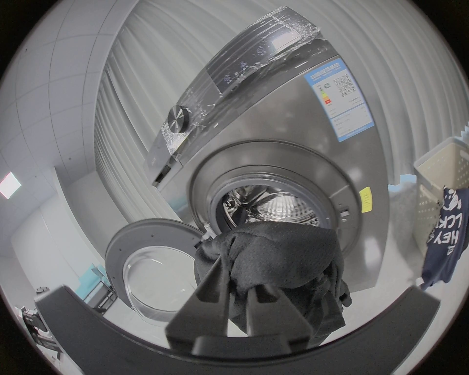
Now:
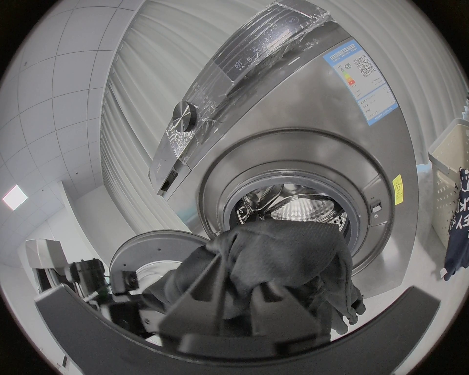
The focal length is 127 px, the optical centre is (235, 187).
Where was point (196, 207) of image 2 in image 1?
[186, 198]
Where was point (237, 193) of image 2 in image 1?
[223, 189]
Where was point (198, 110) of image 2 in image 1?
[190, 115]
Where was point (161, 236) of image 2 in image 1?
[154, 224]
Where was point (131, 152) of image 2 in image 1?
[126, 140]
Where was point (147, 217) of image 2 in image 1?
[139, 205]
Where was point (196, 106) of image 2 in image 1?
[188, 110]
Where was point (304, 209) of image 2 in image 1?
[288, 206]
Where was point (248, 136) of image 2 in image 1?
[232, 143]
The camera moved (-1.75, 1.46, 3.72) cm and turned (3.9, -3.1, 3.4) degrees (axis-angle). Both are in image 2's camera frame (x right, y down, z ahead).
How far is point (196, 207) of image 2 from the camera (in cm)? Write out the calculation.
Match in image 1: (186, 198)
Lens distortion: small
Without the rotation = (186, 198) rotated by (-3.9, 3.1, -3.4) degrees = (194, 209)
Disparity in x = 194 - 196 = -2 px, too small to triangulate
Estimated depth ≈ 33.8 cm
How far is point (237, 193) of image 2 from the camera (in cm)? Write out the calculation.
Match in image 1: (223, 189)
Lens distortion: small
Without the rotation = (223, 189) rotated by (-3.9, 3.1, -3.4) degrees = (230, 198)
Disparity in x = 230 - 237 = -7 px, too small to triangulate
Estimated depth ≈ 25.8 cm
